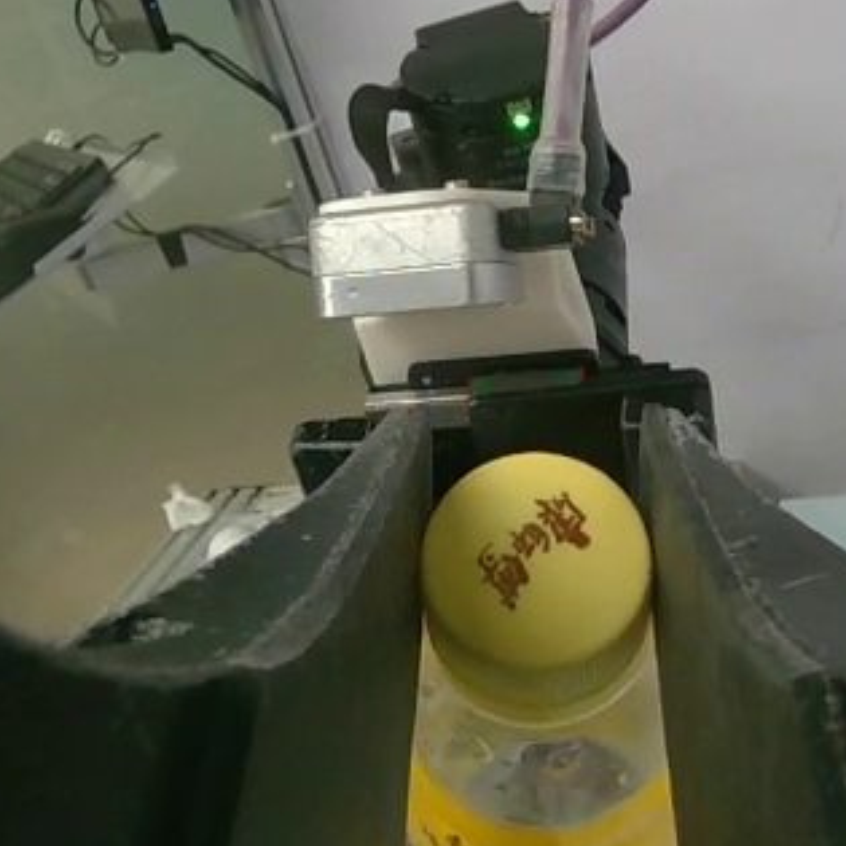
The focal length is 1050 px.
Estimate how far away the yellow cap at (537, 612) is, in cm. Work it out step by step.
Real size: about 3.1 cm
Opposite edges: (537, 452), (537, 713)
Size in the image = 713 - 452 = 261 px
Distance = focal length * real size / size in the image = 1050 * 3.1 / 261 = 12.5 cm
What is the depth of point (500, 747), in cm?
14.9
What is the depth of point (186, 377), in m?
1.17
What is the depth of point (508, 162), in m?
0.30
